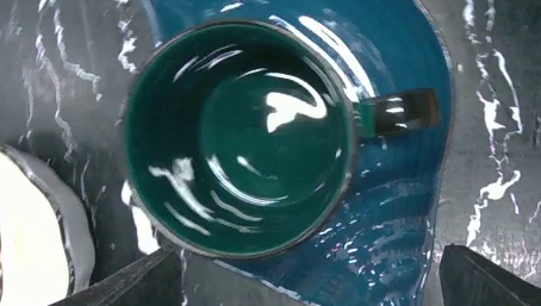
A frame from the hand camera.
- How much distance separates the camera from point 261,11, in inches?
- 10.2 inches.
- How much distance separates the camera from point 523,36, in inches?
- 10.1 inches.
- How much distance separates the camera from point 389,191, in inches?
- 9.9 inches.
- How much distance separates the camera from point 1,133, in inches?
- 12.2 inches.
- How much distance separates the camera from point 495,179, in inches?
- 10.3 inches.
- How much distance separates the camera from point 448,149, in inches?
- 10.4 inches.
